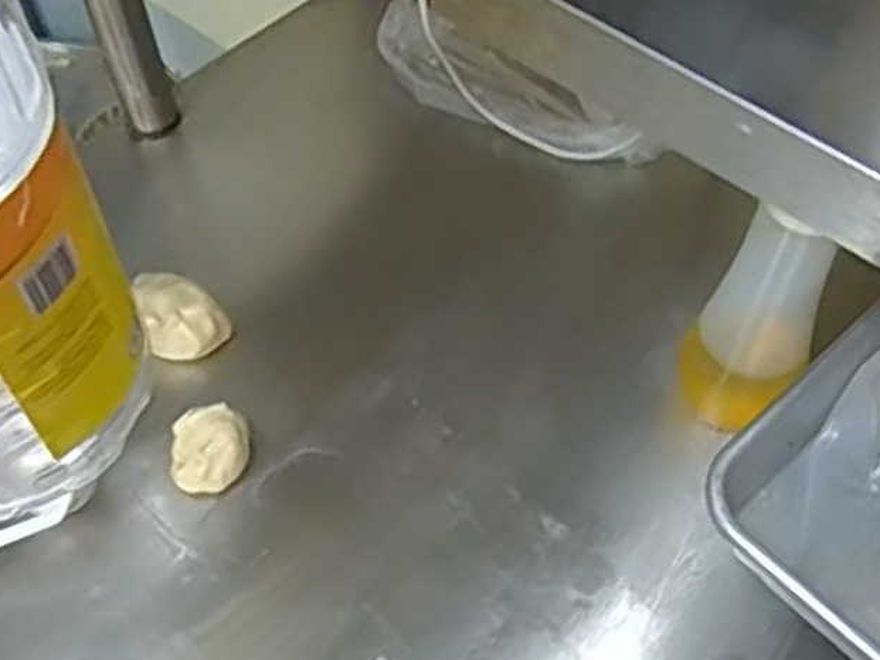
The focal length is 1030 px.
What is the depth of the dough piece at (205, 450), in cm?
60.8
